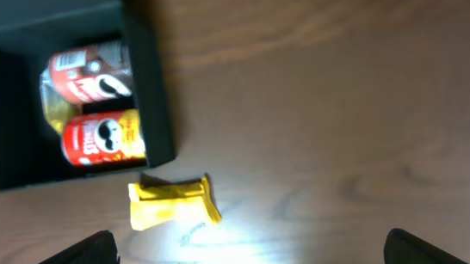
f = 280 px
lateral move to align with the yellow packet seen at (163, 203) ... Left 10.8 cm
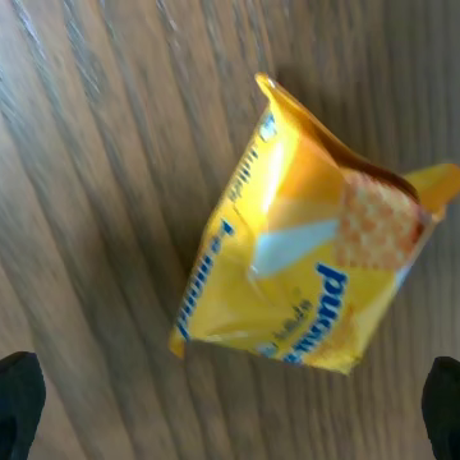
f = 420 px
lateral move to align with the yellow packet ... Right 2.2 cm
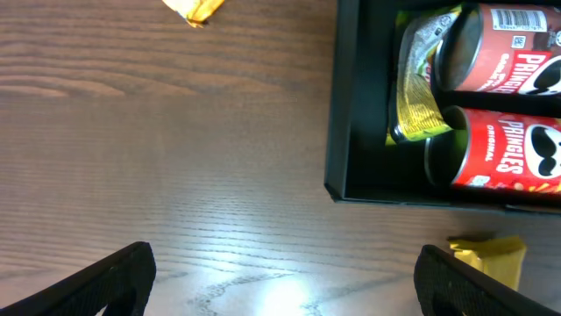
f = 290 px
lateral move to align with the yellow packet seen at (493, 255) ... Right 18.8 cm
